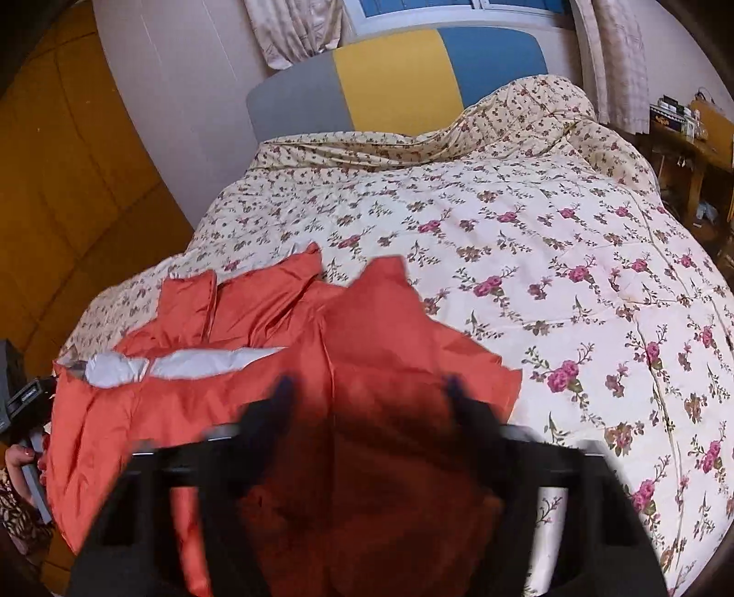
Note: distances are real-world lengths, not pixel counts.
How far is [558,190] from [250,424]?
0.46m

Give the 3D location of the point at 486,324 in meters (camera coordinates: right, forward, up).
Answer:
(0.101, 0.225, -0.014)

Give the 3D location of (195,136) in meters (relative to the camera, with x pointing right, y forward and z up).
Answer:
(-0.982, 1.193, 0.980)

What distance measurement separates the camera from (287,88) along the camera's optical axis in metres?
0.80

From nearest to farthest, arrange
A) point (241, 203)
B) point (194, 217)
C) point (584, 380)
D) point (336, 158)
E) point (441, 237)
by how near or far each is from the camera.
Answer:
point (584, 380) → point (441, 237) → point (241, 203) → point (336, 158) → point (194, 217)

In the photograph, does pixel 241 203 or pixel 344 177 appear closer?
pixel 241 203

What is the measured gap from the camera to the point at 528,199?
323mm

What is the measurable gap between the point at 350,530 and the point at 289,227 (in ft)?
1.42

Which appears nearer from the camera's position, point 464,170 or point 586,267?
point 586,267

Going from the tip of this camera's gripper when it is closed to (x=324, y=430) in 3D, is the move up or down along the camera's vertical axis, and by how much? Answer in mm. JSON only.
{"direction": "down", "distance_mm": 25}

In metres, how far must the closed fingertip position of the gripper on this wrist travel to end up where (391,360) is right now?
0.04

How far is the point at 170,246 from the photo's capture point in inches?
59.36

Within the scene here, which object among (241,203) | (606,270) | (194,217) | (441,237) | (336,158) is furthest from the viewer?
(194,217)

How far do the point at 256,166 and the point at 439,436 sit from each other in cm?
112.0

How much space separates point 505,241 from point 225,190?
0.90 m

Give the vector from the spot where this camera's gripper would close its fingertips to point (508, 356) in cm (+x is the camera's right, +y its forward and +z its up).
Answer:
(10.8, 6.9, -0.1)

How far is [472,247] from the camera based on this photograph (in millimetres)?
295

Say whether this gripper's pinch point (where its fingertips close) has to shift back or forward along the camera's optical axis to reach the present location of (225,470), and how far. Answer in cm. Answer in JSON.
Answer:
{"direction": "back", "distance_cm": 7.1}

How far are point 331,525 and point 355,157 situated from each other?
38.43 inches

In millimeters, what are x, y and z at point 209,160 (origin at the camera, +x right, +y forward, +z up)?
(-922, 1319, 864)

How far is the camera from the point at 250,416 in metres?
0.08

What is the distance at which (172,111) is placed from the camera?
3.434ft

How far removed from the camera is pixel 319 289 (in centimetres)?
29.4

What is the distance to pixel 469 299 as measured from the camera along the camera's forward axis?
248mm

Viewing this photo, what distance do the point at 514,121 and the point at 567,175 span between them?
1.524 ft

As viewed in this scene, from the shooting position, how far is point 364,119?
818 mm

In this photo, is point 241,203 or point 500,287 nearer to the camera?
point 500,287
